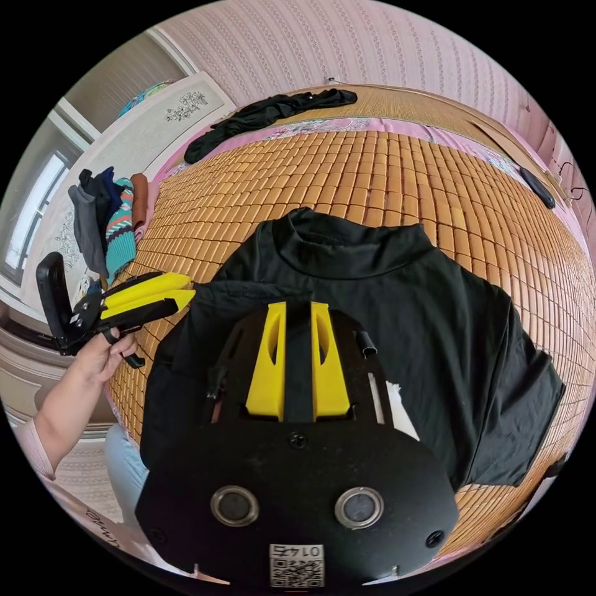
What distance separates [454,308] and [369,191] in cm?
18.8

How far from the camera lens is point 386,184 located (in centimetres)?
20.1

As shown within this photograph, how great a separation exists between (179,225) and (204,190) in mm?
107

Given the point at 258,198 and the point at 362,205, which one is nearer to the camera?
the point at 362,205

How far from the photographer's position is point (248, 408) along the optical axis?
0.057 m

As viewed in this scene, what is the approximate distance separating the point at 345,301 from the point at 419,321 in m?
0.078

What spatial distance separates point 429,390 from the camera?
12.4 cm

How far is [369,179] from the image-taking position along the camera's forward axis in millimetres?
211

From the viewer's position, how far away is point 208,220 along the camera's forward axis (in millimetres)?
289

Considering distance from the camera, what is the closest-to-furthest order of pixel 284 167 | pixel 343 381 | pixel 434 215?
pixel 343 381, pixel 434 215, pixel 284 167

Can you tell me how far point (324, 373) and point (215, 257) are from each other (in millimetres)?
252

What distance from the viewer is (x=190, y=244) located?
0.925 ft

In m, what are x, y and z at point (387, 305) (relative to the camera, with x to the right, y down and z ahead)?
(0.087, 0.002, 0.158)

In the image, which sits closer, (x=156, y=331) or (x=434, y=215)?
(x=434, y=215)

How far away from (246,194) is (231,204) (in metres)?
0.034

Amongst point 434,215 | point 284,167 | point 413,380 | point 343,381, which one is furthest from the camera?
point 284,167

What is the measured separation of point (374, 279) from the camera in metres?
0.167

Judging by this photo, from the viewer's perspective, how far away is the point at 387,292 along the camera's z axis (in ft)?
0.526

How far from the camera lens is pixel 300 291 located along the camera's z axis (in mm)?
188

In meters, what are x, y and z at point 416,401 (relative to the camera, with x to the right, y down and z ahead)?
(0.110, 0.091, 0.125)

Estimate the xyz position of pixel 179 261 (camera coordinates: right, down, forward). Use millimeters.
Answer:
(-222, -80, 277)

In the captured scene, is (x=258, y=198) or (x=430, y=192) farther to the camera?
(x=258, y=198)

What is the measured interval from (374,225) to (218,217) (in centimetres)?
26.6
